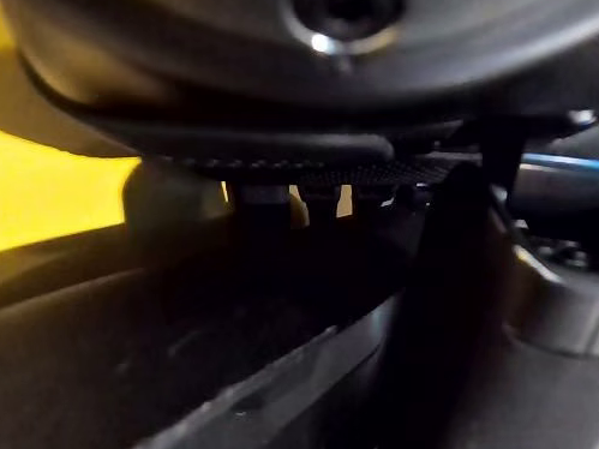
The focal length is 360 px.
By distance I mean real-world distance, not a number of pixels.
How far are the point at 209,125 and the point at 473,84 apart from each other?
3.8 centimetres

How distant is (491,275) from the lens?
0.157 feet

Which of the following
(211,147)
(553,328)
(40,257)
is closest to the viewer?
(553,328)

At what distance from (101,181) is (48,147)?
0.043ft

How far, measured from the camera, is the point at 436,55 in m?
0.04

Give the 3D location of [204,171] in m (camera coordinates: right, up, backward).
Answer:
(-0.021, 0.012, -0.085)

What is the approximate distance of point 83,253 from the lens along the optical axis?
102 millimetres

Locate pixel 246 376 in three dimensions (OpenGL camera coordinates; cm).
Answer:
(-0.9, -2.7, -6.3)

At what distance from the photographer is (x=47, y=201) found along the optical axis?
99 millimetres

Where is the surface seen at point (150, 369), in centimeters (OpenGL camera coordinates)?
(-2.5, -2.5, -6.4)

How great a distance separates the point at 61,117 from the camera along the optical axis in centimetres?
9.7

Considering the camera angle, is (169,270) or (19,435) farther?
(169,270)

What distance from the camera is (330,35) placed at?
4.6cm

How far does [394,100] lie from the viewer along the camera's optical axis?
1.92 inches

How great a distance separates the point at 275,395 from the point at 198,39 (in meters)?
0.05

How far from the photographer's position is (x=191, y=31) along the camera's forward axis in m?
0.05

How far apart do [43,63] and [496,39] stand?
0.06 m

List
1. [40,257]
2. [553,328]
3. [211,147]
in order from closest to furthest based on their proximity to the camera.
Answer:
[553,328]
[211,147]
[40,257]

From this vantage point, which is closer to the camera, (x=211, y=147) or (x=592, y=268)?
(x=592, y=268)

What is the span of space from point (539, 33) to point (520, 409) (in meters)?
0.05

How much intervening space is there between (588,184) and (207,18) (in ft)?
0.19

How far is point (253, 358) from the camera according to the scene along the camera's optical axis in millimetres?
63

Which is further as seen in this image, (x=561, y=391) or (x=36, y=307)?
(x=36, y=307)
